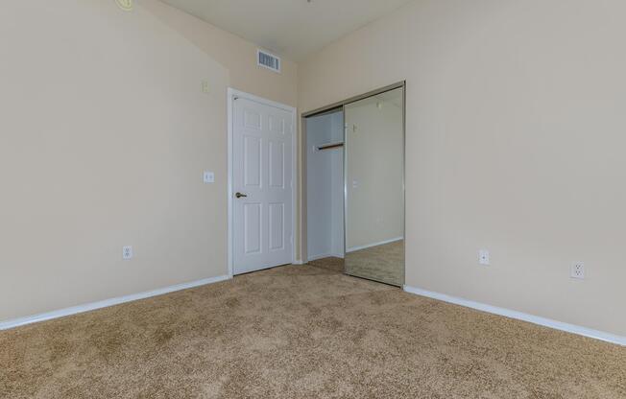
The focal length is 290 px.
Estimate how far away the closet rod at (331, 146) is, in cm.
427.9
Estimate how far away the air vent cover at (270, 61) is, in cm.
370.5
